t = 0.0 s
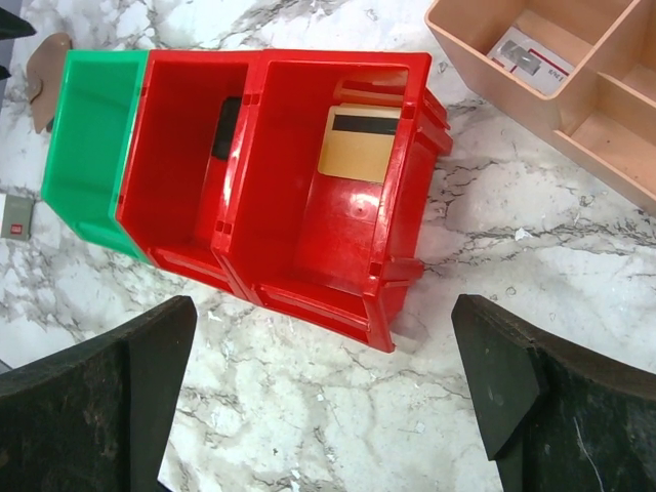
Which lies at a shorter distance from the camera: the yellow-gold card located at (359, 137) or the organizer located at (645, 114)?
organizer

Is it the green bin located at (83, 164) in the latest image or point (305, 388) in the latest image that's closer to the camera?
point (305, 388) in the latest image

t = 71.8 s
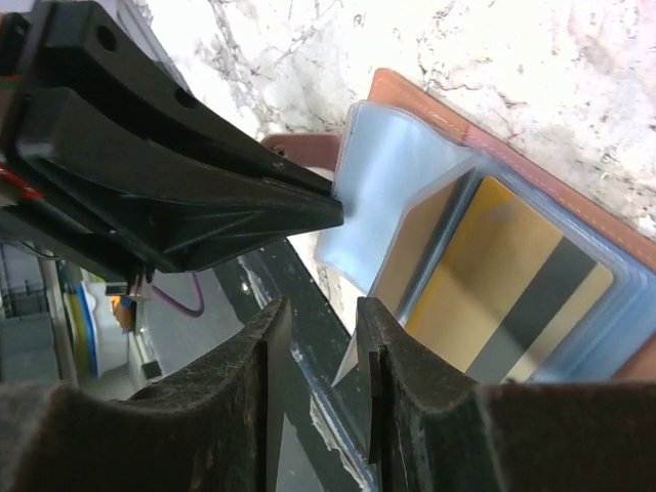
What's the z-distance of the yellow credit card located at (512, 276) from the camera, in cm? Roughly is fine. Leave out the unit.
15

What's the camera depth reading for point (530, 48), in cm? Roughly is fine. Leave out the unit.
14

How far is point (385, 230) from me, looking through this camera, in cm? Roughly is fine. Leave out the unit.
19

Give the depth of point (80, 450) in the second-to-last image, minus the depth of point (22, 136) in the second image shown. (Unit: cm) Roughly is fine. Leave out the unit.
-4

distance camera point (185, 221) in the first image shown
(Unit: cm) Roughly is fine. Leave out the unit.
42

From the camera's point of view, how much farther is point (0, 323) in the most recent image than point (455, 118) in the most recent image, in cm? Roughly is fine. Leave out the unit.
175

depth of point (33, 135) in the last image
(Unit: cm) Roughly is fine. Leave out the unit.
12

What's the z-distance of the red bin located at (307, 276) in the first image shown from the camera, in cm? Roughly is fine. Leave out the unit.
36

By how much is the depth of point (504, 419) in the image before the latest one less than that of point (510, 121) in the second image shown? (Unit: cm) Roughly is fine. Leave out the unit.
5

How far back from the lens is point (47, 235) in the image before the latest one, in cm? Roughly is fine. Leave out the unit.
57

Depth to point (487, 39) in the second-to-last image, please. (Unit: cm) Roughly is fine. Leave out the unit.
28

